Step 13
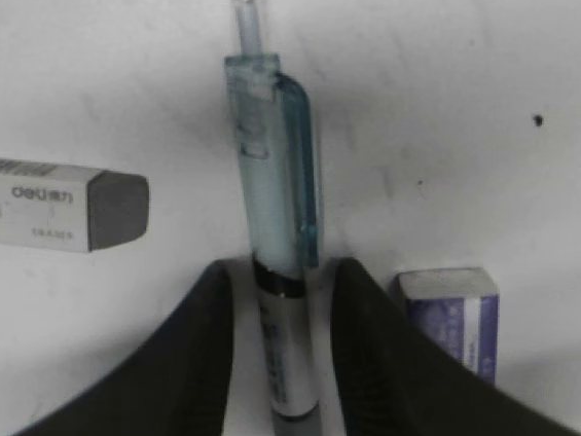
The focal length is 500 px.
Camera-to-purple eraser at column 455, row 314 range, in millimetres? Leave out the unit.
108
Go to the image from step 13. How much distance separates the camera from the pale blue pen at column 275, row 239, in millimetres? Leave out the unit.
105
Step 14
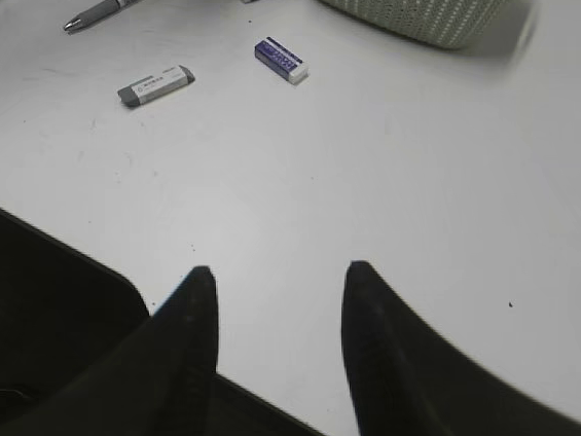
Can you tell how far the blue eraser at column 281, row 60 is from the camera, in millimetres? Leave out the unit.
434
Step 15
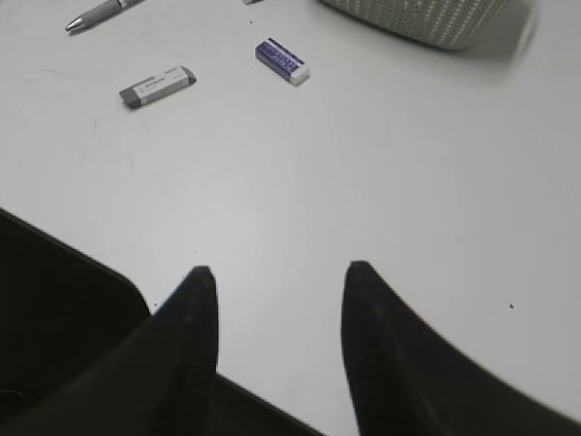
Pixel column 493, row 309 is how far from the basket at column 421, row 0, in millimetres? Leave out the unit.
261
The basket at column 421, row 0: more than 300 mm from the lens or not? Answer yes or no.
yes
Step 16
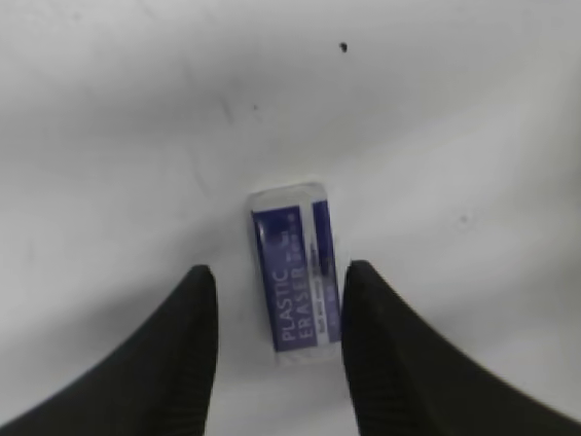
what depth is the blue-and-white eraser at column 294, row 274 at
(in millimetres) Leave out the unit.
130
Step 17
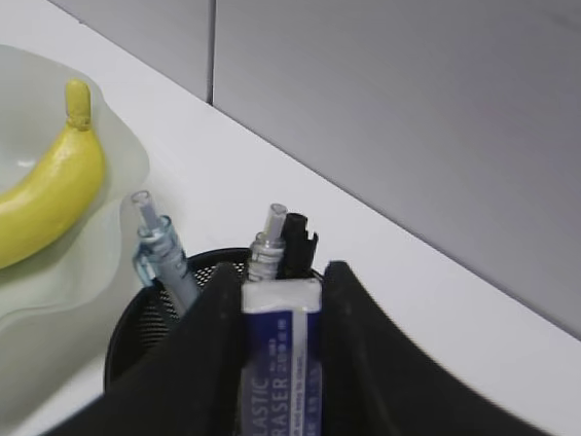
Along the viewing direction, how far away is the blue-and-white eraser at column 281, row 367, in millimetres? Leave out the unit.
111
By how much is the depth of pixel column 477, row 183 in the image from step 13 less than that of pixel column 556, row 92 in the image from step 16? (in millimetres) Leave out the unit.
22
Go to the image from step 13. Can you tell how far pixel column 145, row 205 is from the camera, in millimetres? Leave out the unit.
111
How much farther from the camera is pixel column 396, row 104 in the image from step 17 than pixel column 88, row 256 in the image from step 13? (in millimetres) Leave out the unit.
151
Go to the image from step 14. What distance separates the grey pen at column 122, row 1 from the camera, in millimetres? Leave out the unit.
458
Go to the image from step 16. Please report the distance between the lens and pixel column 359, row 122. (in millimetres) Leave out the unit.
127
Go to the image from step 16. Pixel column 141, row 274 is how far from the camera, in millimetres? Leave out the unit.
136
